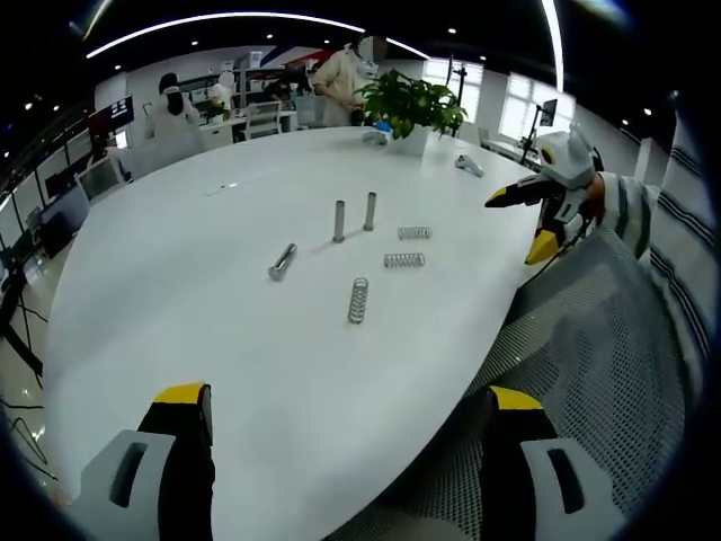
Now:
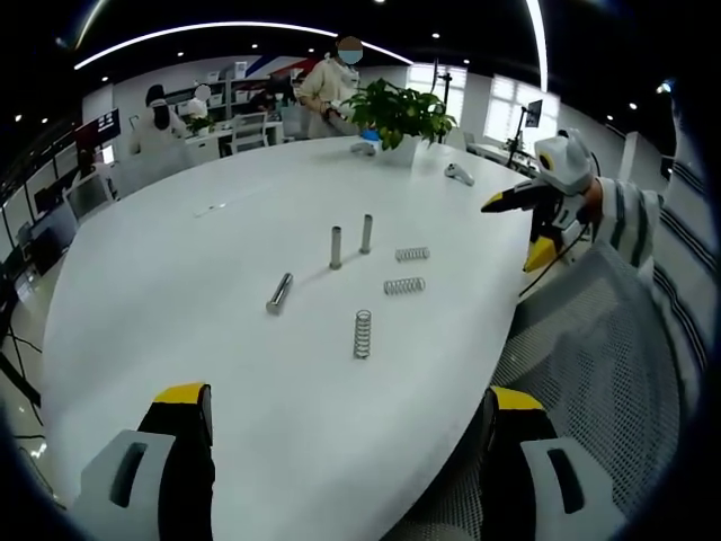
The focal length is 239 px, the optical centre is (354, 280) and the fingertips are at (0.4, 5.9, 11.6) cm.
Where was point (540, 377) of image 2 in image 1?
[537, 361]
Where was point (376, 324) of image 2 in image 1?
[372, 294]
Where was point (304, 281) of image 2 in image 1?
[307, 252]
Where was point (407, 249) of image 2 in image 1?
[409, 228]
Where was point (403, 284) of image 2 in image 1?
[403, 258]
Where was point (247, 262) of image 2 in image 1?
[253, 234]
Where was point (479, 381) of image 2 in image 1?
[474, 358]
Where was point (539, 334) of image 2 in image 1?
[538, 319]
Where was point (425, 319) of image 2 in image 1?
[423, 292]
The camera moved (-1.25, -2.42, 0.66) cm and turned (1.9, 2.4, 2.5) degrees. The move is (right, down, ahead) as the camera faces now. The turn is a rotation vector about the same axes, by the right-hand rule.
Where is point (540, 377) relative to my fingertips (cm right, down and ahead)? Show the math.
Match in image 1: (537, 361)
Lens distortion: too large to triangulate
Estimated depth ≈ 18.4 cm
Right of the camera ≈ 20.1 cm
Down from the camera ≈ 10.5 cm
Offset = (right, down, depth) − fingertips = (20.1, 10.5, 18.4) − (0.4, 5.9, 11.6) = (19.7, 4.6, 6.8) cm
Would the fingertips close on that exact spot? no
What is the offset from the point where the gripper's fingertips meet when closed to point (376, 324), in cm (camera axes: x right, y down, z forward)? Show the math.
Match in image 1: (372, 294)
Lens distortion: small
With the camera's turn undone = (372, 294) rotated by (-1.9, -2.4, -2.5) degrees = (363, 301)
Disparity in y = 301 − 324 = -23 px
Pixels from centre = 301 − 280 = 21 px
Depth = (focal length × move down − pixels from centre × move ahead) / disparity = (239 × (-2.42) − 21 × 0.66) / (-23) = (-578.38 − 13.86) / (-23) = -592.24 / (-23) = 25.7 cm
Right of the camera = (x − centre x) × depth / focal length = (376 − 354) × 25.7 / 239 = 2.4 cm
Down from the camera = (y − centre y) × depth / focal length = (324 − 280) × 25.7 / 239 = 4.7 cm
Offset = (right, down, depth) − fingertips = (2.4, 4.7, 25.7) − (0.4, 5.9, 11.6) = (2.0, -1.2, 14.1) cm
Would the fingertips close on that exact spot? no
